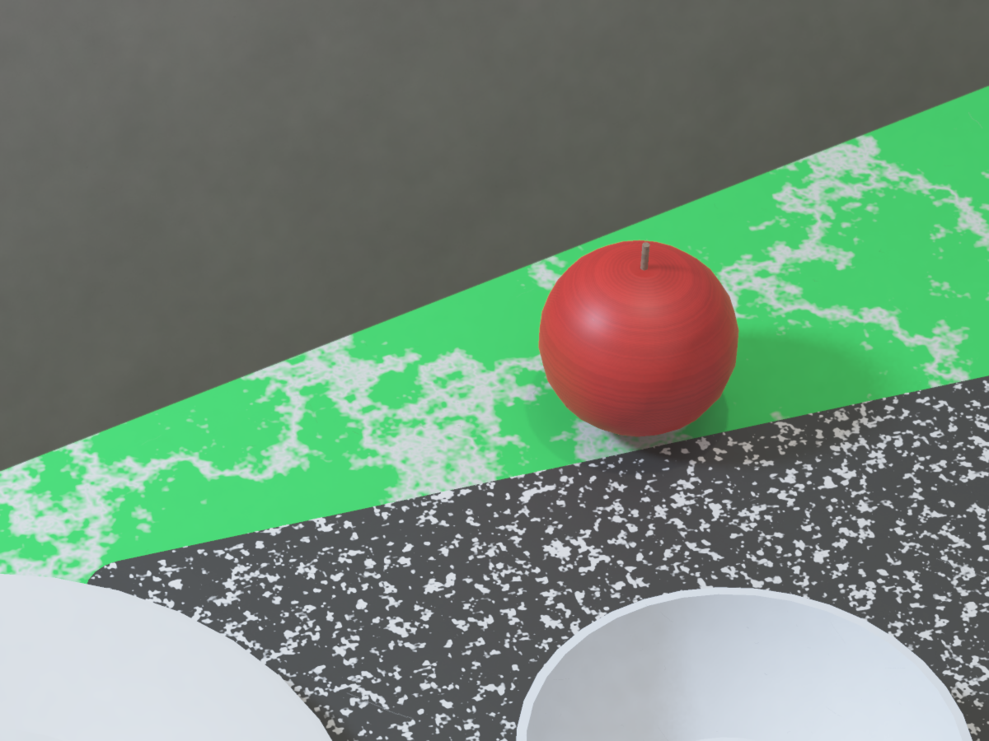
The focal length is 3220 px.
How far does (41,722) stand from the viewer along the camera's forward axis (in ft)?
3.284

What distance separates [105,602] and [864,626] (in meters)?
0.240

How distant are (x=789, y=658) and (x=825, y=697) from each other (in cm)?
1.7

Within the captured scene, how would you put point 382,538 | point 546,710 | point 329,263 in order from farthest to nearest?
point 329,263, point 382,538, point 546,710

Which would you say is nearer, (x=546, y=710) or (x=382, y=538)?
(x=546, y=710)

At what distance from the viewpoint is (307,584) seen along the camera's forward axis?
1057 millimetres

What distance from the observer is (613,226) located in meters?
1.755

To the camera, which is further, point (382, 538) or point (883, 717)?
point (382, 538)

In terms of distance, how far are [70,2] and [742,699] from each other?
583mm

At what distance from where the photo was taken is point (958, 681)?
1033 millimetres

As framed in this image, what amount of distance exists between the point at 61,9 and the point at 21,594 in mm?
486

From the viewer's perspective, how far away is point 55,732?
0.999 m

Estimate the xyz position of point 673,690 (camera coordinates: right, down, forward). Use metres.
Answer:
(0.056, 0.100, 1.006)

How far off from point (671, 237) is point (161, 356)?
0.480m

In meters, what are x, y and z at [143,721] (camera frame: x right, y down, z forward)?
(-0.109, 0.109, 0.997)

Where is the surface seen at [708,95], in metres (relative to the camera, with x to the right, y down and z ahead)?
(0.115, -0.149, 1.734)

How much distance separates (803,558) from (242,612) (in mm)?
187

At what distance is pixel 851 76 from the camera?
1.793 metres

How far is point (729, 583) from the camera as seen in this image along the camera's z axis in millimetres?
1063

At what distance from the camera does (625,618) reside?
3.271 ft

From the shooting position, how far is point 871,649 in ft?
3.264

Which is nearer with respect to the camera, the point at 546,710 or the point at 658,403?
the point at 546,710

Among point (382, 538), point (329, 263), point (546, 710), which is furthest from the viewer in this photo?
point (329, 263)
